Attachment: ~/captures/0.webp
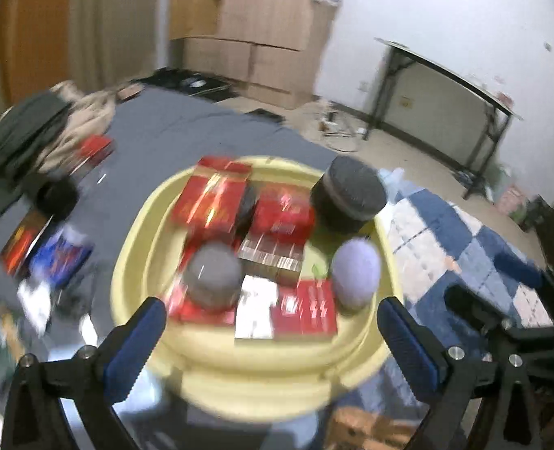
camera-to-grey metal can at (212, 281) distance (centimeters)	16.8
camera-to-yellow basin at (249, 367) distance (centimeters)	16.0
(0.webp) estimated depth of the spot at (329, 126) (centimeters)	163.2
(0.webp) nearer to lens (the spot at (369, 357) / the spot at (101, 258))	spot at (369, 357)
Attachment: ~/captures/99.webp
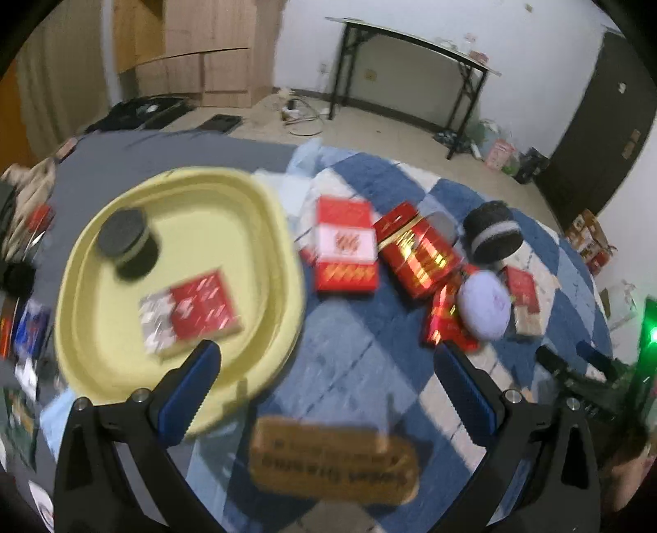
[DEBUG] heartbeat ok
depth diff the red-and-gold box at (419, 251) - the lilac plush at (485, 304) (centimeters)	3.1
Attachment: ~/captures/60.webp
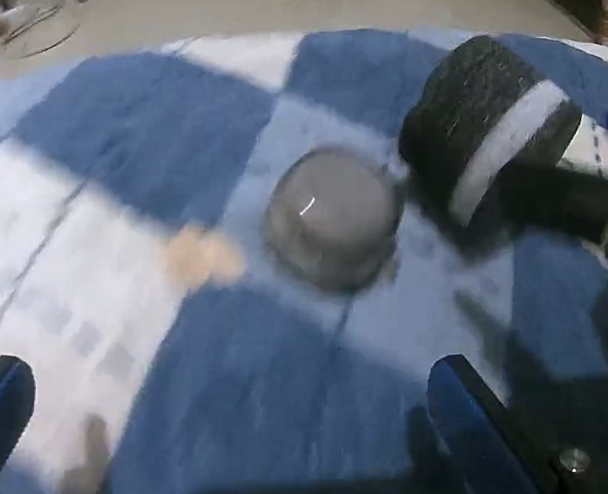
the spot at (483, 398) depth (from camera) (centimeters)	9.2
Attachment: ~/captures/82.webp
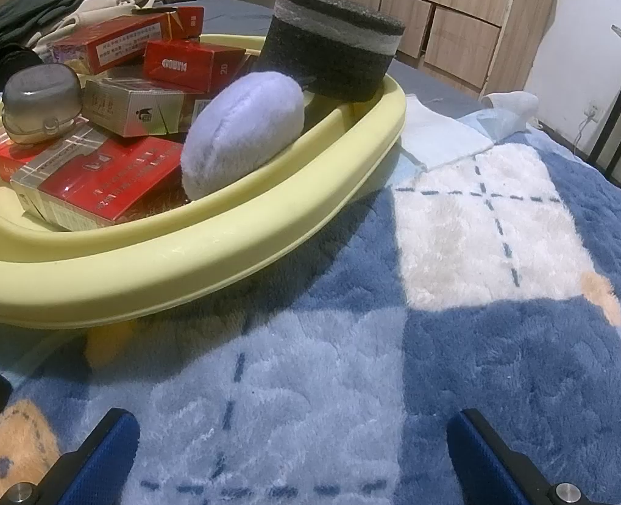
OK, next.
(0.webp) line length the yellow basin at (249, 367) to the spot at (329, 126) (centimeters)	171.6
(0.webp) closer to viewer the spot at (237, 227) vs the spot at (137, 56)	spot at (237, 227)
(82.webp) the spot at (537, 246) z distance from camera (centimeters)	16.2
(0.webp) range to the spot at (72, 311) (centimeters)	17.5
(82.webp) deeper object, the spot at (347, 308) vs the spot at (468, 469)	spot at (347, 308)
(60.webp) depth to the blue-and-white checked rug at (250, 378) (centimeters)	14.8
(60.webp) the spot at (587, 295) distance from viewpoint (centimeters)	17.3
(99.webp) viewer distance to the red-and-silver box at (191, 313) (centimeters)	19.3
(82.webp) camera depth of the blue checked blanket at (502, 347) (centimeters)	12.4
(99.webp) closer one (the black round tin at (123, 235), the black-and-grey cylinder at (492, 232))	black round tin
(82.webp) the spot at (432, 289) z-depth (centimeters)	14.2
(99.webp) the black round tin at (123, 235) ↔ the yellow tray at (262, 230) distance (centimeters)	14.9
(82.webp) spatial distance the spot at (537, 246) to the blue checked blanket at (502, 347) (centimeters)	6.6
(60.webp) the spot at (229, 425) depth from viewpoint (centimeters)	13.9
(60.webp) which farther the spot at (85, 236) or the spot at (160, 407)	spot at (85, 236)
